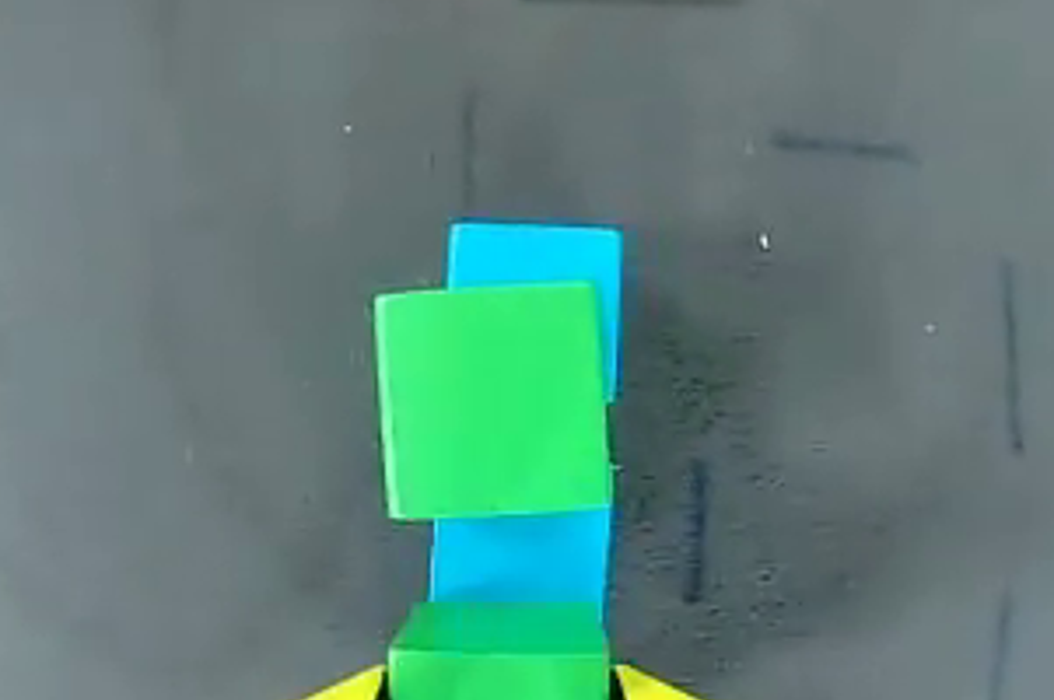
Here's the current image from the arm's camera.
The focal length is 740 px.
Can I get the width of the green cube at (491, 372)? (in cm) 2.8 centimeters.
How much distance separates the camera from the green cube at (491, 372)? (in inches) 3.7 inches.
